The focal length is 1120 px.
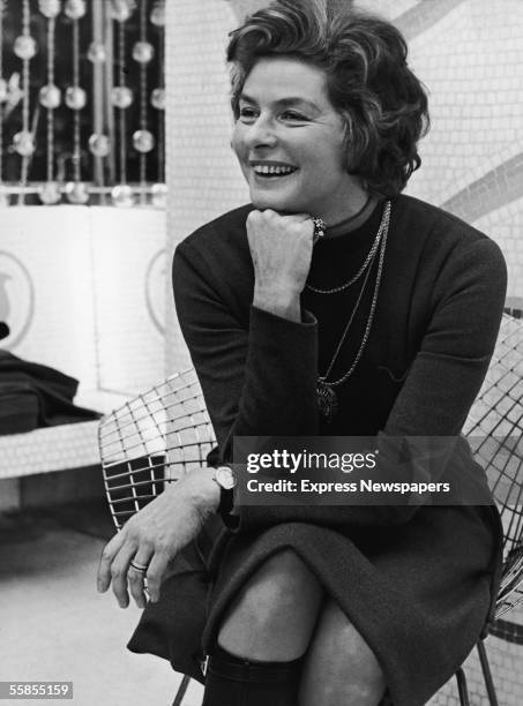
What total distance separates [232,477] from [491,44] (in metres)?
1.15

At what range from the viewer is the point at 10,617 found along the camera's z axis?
3.22 metres

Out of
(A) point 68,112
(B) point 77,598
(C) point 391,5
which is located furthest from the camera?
(A) point 68,112

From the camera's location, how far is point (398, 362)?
6.23 ft

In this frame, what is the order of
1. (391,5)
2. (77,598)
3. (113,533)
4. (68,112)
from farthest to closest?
(68,112) → (113,533) → (77,598) → (391,5)

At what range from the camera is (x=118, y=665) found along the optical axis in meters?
2.88

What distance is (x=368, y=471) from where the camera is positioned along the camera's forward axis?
1761mm

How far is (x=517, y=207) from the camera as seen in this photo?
2.40 m

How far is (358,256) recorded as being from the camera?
1.95 meters

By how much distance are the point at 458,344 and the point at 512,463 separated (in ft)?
2.33

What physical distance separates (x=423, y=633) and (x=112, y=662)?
1.44m

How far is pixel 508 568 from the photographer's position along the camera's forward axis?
1976 millimetres

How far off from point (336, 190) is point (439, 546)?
2.06 ft

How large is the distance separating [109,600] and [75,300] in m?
1.37

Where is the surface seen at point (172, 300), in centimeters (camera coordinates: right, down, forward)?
(-26, -15, 324)

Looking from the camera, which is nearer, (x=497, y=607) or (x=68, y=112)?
(x=497, y=607)

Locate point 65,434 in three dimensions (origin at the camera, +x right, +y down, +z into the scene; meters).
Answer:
(-0.65, 0.27, 3.70)

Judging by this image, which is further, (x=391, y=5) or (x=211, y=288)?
(x=391, y=5)

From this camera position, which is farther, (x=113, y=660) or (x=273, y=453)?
(x=113, y=660)

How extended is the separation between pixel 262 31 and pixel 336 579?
2.94 ft

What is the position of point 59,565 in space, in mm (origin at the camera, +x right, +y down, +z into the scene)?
(-669, 705, 3711)

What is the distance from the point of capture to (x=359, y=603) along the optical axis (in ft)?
5.32

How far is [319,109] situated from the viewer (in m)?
1.87
